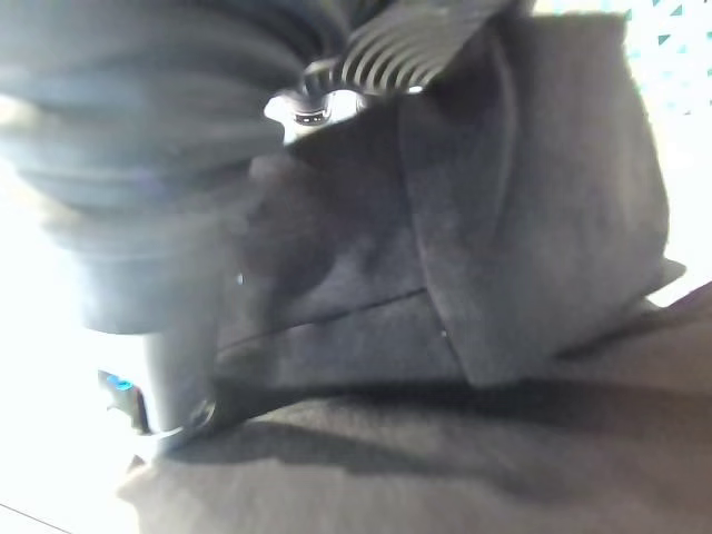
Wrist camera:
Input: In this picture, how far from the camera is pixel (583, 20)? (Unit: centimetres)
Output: 7.7 cm.
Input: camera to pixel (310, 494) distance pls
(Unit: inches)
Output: 2.9 in.
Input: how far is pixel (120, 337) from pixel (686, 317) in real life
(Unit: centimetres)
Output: 13.0 cm.
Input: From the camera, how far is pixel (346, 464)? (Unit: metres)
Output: 0.080 m.
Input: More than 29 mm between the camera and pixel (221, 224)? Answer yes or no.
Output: Yes.
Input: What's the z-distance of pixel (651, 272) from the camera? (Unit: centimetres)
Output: 8.8 cm.
